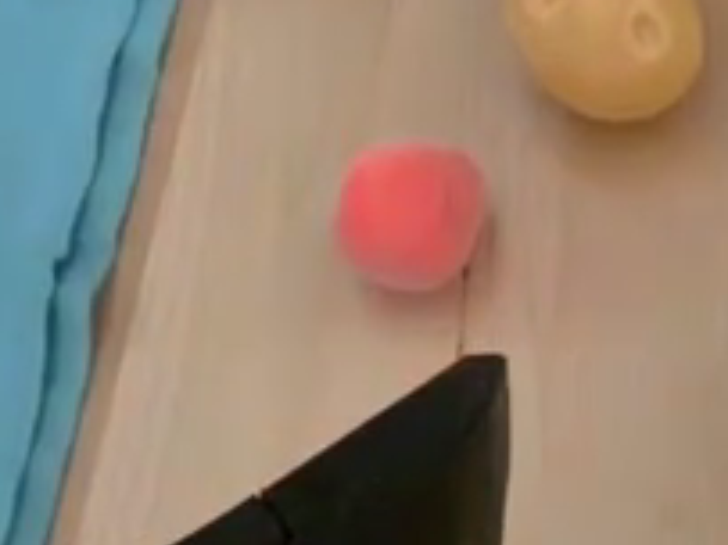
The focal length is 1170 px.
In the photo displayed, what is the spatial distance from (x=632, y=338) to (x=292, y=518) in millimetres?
168

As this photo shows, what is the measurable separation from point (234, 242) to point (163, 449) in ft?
0.155

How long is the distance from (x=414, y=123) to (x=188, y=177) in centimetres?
5.3

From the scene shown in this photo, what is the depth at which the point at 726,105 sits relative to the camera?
0.249m

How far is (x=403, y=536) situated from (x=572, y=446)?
0.155 m

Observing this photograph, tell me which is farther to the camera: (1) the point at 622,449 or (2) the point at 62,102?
(2) the point at 62,102

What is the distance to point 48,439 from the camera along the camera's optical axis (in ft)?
0.846

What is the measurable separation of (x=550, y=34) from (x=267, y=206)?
0.247 feet

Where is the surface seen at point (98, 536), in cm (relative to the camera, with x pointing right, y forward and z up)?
(-5.1, 24.9, -5.2)

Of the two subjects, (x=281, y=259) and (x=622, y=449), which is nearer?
(x=622, y=449)

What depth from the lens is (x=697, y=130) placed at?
249mm

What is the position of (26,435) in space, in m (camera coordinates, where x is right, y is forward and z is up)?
(-0.067, 0.259, -0.033)

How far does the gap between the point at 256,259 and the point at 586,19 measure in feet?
0.293

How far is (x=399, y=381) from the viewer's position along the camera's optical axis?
24.4 cm

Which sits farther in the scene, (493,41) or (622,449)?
(493,41)

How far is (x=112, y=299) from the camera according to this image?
0.271 meters

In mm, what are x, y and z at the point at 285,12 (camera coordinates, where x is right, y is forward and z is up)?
(-18, 292, 64)

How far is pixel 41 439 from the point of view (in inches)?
10.16

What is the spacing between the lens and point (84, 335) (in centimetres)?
26.5

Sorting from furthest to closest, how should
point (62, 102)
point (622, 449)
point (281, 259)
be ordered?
point (62, 102) → point (281, 259) → point (622, 449)

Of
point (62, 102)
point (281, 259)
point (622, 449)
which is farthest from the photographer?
point (62, 102)

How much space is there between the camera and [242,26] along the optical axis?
0.293 metres

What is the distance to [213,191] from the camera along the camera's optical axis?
0.905ft
